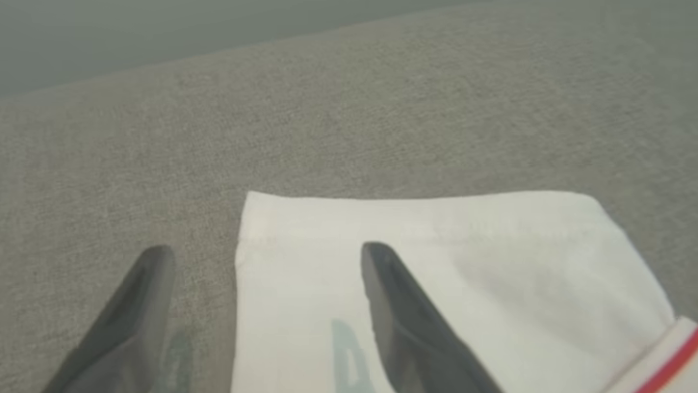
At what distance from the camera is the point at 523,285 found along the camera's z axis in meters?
0.164

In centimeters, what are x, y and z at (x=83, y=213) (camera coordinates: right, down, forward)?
(-9.1, 0.5, 15.0)

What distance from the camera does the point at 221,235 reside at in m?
0.153

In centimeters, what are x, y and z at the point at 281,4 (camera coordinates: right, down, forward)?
(-7.9, -22.3, 55.4)

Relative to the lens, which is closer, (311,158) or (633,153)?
(311,158)

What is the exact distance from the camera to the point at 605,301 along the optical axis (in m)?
0.163

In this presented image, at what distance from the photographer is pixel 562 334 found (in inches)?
6.07

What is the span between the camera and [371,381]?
0.433ft

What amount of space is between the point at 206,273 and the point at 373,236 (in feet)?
0.188

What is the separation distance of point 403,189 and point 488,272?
0.041 m

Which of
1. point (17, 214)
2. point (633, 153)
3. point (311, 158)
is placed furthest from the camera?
point (633, 153)

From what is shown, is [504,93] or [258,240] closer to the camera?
[258,240]

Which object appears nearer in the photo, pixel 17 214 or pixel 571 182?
pixel 17 214

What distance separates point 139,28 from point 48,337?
453mm

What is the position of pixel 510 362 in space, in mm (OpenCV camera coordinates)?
(47, 49, 143)

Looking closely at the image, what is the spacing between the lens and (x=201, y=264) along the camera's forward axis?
145mm

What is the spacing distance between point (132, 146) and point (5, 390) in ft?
0.315

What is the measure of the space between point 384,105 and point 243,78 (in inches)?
2.53

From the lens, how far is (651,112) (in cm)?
23.8

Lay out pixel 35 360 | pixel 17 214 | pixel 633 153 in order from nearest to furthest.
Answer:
1. pixel 35 360
2. pixel 17 214
3. pixel 633 153

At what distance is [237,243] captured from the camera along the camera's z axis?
6.00 inches

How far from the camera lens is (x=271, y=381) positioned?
4.95 inches

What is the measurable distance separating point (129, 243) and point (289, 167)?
0.212ft
